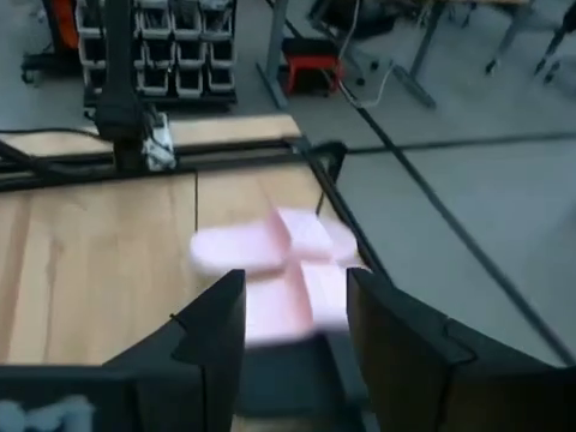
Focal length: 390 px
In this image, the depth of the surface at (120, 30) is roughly 592 millimeters.
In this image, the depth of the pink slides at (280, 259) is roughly 565 millimeters.
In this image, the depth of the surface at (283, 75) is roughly 2967 millimeters.
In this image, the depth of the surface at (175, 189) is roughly 749 millimeters.
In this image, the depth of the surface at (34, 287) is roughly 549 millimeters.
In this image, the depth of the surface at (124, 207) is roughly 694 millimeters.
